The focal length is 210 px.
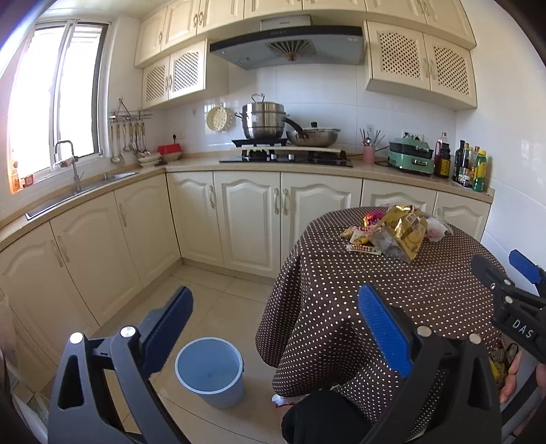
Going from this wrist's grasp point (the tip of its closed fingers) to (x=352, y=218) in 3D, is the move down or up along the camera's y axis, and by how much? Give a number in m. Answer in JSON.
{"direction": "up", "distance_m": 0.064}

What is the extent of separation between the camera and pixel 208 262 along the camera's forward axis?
4.828ft

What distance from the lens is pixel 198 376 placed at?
2.240 ft

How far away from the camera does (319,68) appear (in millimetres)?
1176

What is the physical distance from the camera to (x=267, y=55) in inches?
42.39

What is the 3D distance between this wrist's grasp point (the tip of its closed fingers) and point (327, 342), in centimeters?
24.1

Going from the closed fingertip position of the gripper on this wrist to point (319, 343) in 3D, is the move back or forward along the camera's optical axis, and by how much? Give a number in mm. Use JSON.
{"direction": "forward", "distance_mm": 179}

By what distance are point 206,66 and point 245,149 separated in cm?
74.1

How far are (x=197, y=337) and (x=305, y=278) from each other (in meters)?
0.90

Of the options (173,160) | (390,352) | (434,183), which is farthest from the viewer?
(173,160)

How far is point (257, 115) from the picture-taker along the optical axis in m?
1.16

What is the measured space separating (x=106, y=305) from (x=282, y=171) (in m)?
1.26

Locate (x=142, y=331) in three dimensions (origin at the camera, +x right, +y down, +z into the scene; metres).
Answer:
(-0.057, 0.045, 0.070)

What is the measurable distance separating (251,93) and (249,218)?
1.03m

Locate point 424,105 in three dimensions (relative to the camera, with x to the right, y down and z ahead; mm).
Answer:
(1075, -884, 1019)

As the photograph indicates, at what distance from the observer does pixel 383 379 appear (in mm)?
240

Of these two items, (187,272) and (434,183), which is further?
(187,272)

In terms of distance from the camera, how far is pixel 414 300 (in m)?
0.26

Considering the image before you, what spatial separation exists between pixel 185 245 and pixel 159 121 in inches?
50.04

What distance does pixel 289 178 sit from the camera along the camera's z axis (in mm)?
1027

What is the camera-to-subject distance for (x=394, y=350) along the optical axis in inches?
2.77

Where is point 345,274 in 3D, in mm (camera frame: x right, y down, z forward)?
(122, 79, 343)

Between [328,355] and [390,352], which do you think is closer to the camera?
[390,352]

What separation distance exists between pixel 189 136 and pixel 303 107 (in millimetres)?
1083

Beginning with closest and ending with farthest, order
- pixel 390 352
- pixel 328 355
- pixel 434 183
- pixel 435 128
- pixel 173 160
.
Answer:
pixel 390 352 < pixel 328 355 < pixel 434 183 < pixel 435 128 < pixel 173 160

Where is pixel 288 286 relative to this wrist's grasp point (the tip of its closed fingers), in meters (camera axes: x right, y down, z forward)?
(0.032, 0.098, 0.339)

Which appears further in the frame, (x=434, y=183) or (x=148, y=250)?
(x=148, y=250)
